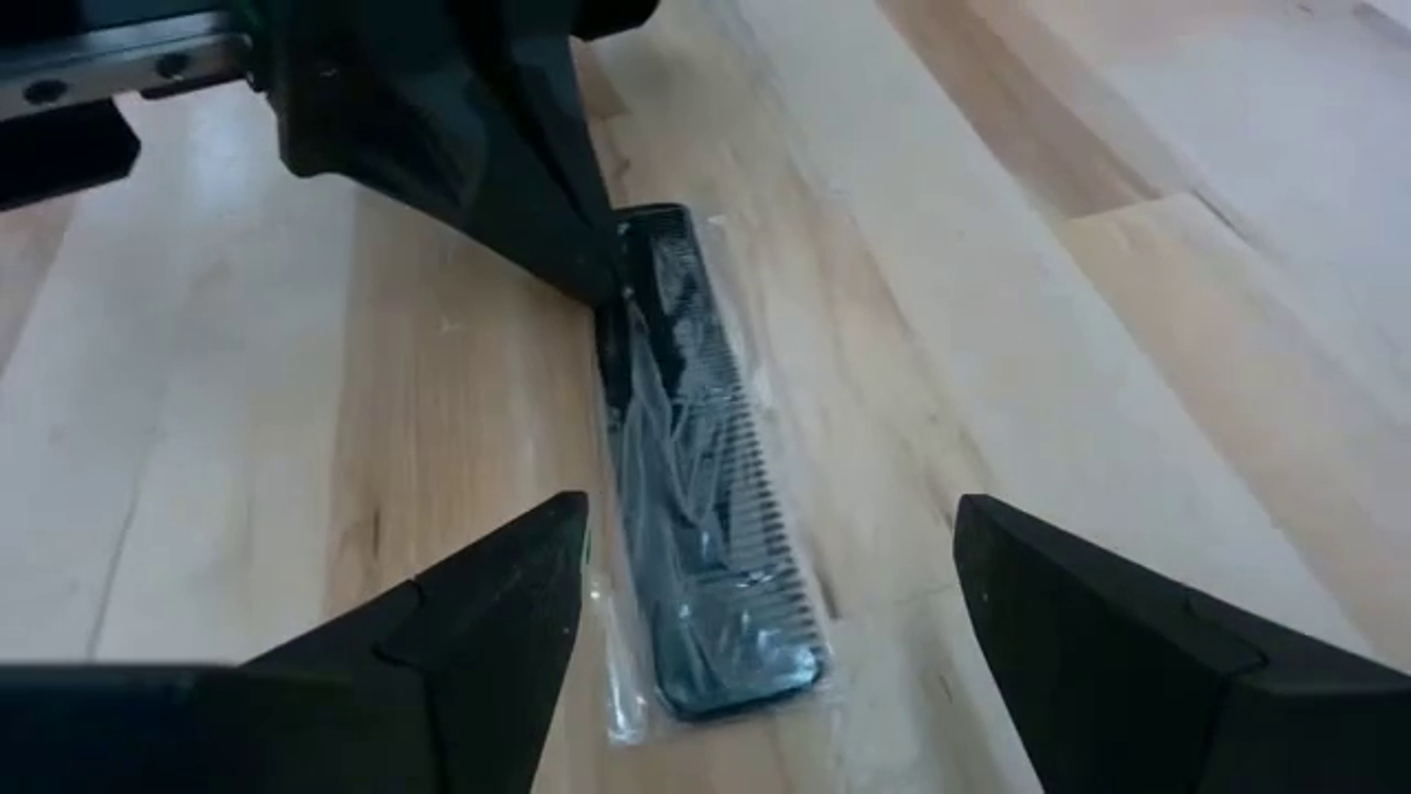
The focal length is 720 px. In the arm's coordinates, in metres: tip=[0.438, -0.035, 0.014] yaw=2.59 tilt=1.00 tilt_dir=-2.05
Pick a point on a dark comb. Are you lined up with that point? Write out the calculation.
Dark comb: pixel (717, 576)
Where the gripper would land if lowered vertically: (780, 589)
Error right in the picture: about -0.011 m
Error up in the picture: about 0.003 m
Picture right, in the arm's axes = (cos(yaw), sin(yaw)) = (cos(2.59), sin(2.59)) = (-0.852, 0.524)
Picture up, in the arm's axes = (-sin(yaw), cos(yaw)) = (-0.524, -0.852)
Move = error right * picture right + error up * picture up = -0.011 * (-0.852, 0.524) + 0.003 * (-0.524, -0.852) = (0.008, -0.008) m
Target = tip + move = (0.438, -0.035) + (0.008, -0.008) = (0.446, -0.043) m
Length of the move = sqrt(0.008^2 + (-0.008)^2) = 0.011 m
Lined up (within 0.02 m)? 0.011 < 0.02, so yes
